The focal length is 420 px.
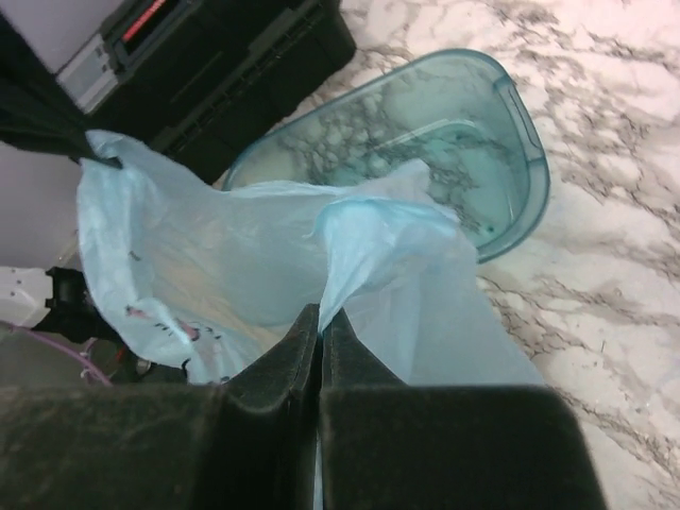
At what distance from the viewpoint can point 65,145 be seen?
282mm

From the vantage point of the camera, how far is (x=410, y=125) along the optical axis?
0.543m

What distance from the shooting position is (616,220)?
1.313ft

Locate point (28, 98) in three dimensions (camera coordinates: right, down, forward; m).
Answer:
(-0.197, -0.100, 0.258)

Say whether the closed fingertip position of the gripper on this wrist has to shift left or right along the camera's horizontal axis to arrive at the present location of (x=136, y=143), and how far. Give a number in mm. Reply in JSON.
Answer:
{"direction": "left", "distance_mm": 142}

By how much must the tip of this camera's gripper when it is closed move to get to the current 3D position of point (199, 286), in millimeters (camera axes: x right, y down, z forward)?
(-97, 1, 151)

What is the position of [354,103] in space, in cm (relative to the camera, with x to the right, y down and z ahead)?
(1.6, -22.1, 59.9)

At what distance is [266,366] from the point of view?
0.293 feet

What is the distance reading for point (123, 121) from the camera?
53.3 cm

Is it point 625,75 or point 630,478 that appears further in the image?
point 625,75

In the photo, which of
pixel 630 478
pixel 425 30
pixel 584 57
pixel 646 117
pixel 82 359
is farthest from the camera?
pixel 82 359

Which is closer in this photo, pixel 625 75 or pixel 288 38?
pixel 625 75

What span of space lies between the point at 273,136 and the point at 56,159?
40.6 centimetres

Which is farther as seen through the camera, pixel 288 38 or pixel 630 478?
pixel 288 38

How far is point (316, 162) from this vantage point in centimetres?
59.7

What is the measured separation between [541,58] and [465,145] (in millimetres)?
134

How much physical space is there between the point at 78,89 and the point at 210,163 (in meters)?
0.192

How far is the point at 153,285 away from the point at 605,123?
46.0 cm

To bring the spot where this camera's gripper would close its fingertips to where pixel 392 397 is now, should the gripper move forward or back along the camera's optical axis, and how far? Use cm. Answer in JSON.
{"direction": "back", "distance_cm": 11.6}

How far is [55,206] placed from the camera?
77.7cm

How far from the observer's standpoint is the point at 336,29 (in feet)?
1.859

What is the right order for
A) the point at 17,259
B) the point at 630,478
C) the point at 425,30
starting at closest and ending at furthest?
the point at 630,478 < the point at 425,30 < the point at 17,259

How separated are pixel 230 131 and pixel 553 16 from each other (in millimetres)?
445

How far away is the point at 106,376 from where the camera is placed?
2.145 ft

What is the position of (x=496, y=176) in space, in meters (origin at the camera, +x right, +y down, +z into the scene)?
(0.173, -0.091, 0.469)

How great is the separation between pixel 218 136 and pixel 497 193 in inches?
15.45

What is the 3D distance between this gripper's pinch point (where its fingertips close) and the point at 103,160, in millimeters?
229
